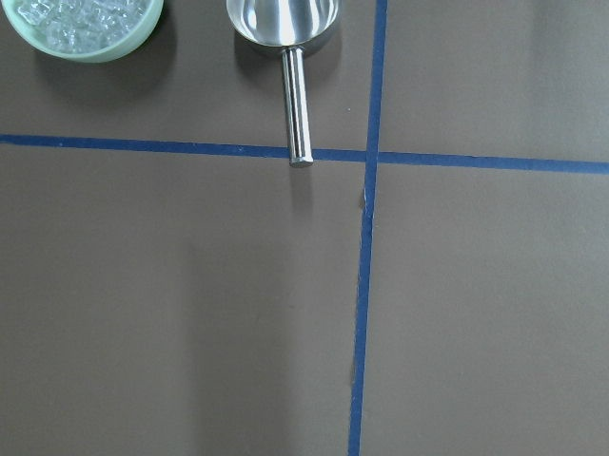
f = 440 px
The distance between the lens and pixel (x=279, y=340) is 15.5 in.
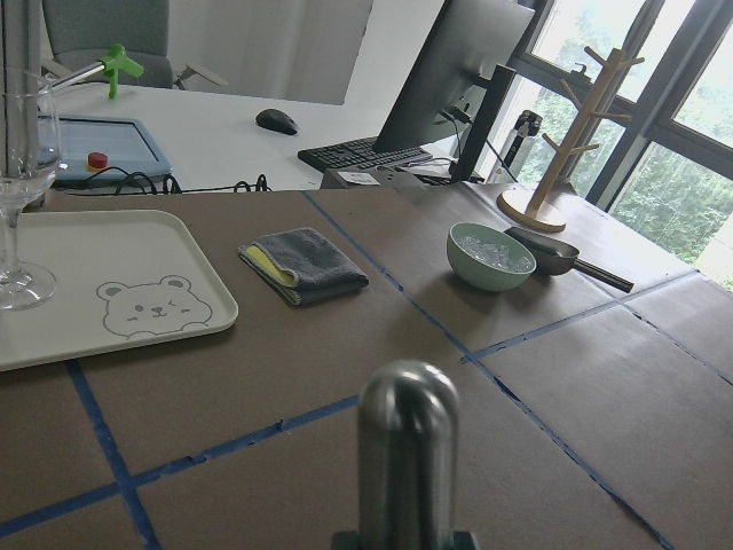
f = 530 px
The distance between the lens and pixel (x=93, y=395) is 16.8 in.
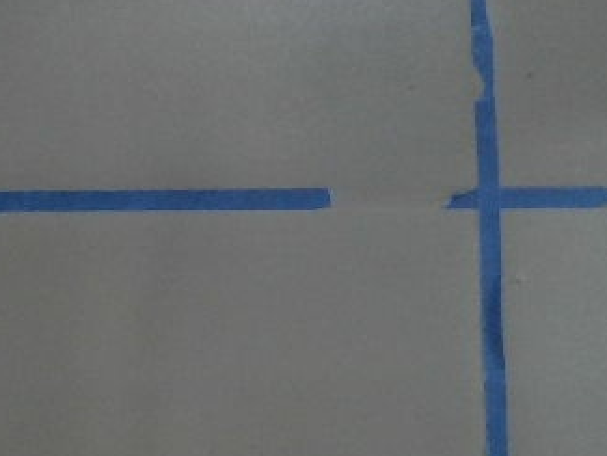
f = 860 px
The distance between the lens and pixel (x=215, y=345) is 15.0 in.
